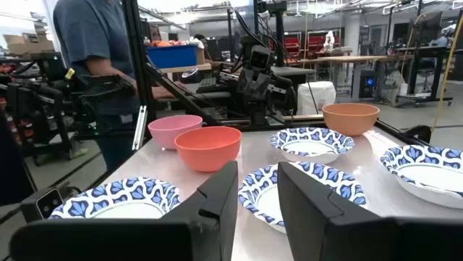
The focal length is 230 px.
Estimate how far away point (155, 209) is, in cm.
36.5
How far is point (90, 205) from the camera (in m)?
0.35
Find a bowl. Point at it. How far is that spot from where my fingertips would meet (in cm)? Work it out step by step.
Where the fingertips would meet: pixel (257, 170), depth ~ 10.9 cm
Bowl: pixel (200, 156), depth ~ 48.8 cm
Forward = object depth - fingertip depth = 48.8 - 10.9 = 37.9 cm
Right of the fingertips ~ -8.3 cm
Down from the fingertips ~ 3.4 cm
Straight-line distance = sqrt(forward**2 + right**2 + down**2) = sqrt(37.9**2 + (-8.3)**2 + 3.4**2) = 38.9 cm
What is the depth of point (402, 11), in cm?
372.9
